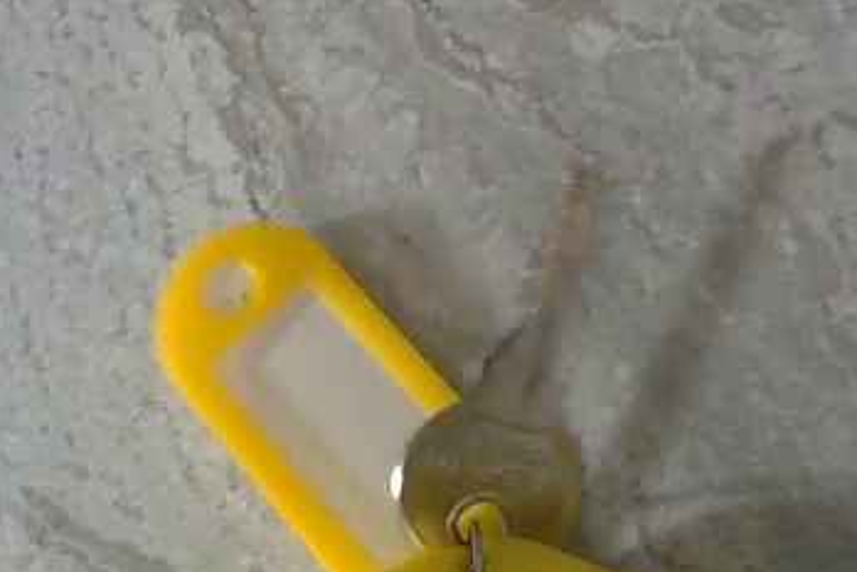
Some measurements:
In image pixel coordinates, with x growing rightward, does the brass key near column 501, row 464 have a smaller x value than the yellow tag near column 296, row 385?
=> No.
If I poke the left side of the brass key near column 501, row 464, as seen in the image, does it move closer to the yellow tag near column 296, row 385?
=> No.
